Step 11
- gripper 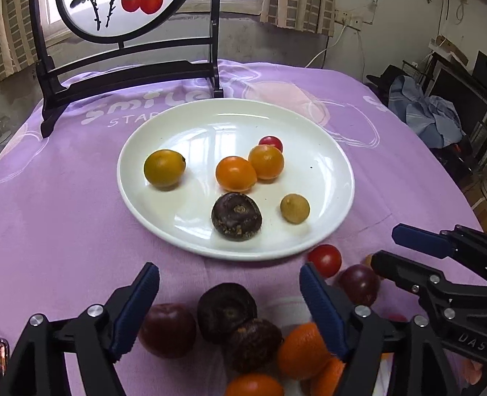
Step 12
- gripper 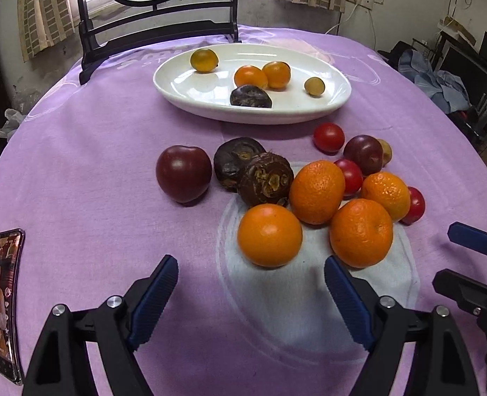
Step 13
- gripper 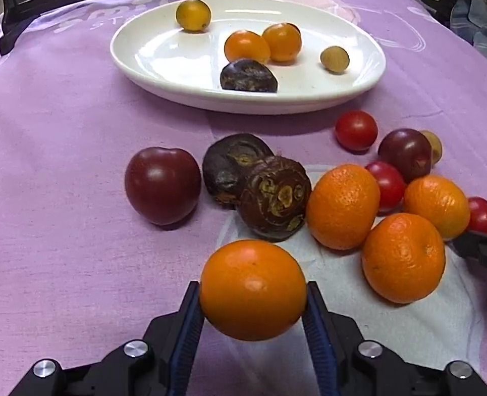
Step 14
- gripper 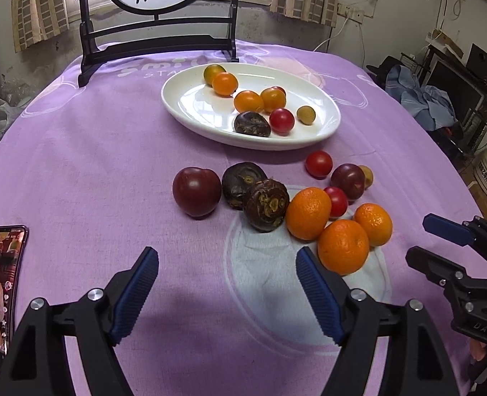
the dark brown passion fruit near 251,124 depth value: 23.1 cm.
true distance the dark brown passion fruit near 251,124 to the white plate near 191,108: 10.4 cm.
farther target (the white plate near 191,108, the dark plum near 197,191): The white plate.
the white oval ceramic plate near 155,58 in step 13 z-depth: 26.8 cm.
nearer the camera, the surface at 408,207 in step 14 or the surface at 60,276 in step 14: The surface at 60,276 in step 14.
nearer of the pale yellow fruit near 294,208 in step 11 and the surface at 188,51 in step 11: The pale yellow fruit near 294,208 in step 11.
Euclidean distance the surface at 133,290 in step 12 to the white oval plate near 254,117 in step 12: 15.7 cm.
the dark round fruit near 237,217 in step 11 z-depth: 17.8 cm.
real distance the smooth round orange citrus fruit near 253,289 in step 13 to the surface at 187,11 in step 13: 30.9 cm.
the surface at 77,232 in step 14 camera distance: 15.6 cm.
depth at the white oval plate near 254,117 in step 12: 17.6 cm.
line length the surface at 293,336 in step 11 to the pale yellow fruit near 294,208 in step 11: 10.8 cm.
